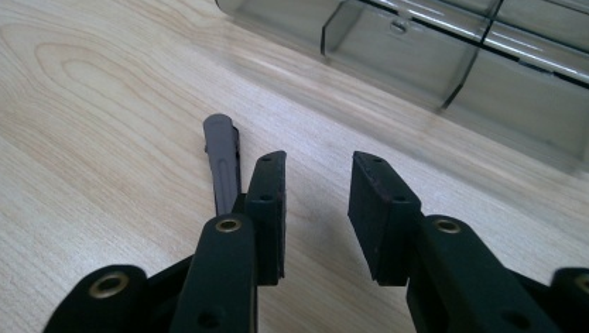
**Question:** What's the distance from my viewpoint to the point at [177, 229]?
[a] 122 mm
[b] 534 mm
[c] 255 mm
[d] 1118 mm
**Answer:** [a]

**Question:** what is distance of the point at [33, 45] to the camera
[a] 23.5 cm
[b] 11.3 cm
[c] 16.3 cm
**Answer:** [c]

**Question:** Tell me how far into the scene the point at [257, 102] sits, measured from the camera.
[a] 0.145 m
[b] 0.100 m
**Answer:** [a]

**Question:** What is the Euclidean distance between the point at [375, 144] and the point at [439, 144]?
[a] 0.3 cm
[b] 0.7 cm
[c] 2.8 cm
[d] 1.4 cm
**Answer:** [c]

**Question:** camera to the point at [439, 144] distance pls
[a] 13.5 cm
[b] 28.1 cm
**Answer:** [a]

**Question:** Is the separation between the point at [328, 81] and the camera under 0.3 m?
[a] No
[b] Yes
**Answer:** [b]

